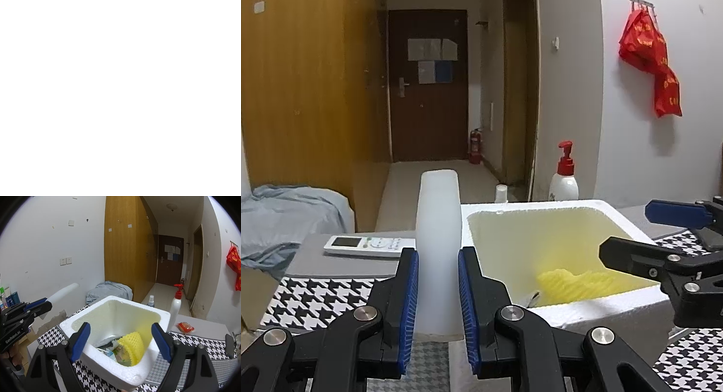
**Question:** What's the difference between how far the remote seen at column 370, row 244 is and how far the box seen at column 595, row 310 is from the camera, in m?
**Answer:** Approximately 0.332 m.

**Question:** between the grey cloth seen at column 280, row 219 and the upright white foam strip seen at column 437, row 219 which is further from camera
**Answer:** The grey cloth.

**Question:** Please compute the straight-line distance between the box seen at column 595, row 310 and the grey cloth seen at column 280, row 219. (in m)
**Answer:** Approximately 1.256 m.

